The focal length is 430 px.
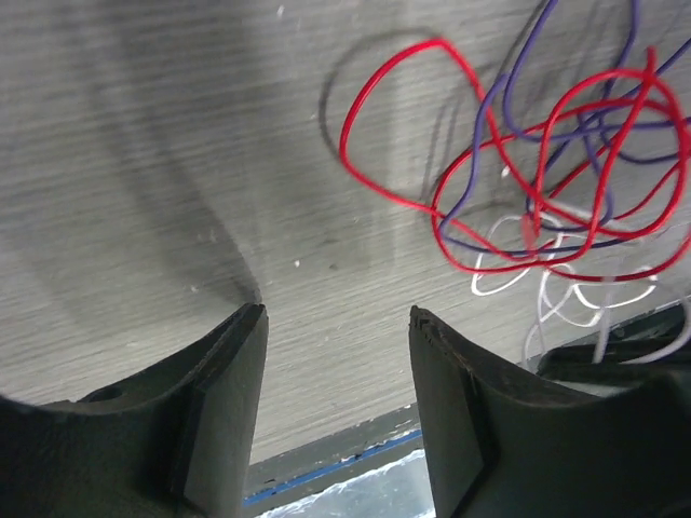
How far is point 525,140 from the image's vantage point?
0.465 feet

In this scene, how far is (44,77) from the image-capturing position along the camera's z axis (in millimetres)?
80

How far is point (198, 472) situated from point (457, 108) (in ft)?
0.365

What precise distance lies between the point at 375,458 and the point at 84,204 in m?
0.307

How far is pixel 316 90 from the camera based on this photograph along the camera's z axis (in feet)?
0.335

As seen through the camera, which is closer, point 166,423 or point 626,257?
point 166,423

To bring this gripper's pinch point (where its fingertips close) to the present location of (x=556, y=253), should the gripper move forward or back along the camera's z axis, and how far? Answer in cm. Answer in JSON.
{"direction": "forward", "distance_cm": 4.6}

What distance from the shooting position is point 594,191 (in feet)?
0.588

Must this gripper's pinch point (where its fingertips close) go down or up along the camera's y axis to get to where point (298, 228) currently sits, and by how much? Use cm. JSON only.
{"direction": "up", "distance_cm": 2.9}

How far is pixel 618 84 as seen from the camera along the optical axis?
5.44 inches

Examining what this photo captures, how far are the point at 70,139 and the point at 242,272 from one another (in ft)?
0.202

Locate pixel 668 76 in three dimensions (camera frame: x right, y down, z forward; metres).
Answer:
(0.111, -0.064, 0.144)

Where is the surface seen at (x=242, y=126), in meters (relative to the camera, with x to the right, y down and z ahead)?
(-0.025, -0.032, 0.102)

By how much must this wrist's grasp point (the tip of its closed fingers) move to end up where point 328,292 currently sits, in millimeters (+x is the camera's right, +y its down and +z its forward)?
(-3, -6, 13)

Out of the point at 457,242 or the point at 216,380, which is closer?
the point at 216,380

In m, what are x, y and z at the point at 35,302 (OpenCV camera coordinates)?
(-0.086, 0.012, 0.116)

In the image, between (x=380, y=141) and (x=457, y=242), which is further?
(x=457, y=242)

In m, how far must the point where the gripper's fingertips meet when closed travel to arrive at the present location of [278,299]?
0.023

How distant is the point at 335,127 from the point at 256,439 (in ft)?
0.624

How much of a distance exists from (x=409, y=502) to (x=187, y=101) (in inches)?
22.09

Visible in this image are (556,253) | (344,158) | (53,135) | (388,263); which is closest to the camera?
(53,135)

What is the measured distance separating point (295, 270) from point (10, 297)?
3.16 inches

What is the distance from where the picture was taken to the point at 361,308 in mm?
178

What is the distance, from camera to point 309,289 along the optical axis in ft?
0.514

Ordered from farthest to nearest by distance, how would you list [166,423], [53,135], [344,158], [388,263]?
[388,263], [344,158], [53,135], [166,423]

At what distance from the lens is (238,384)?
10.7 cm

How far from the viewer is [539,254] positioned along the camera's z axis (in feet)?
0.635
